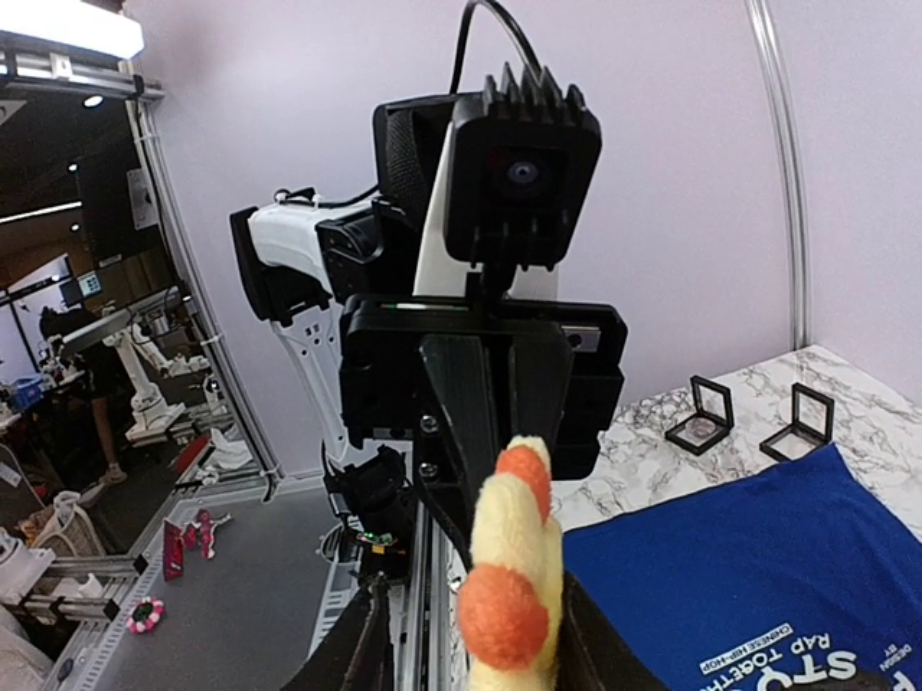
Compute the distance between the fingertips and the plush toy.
Around 1.5 inches.
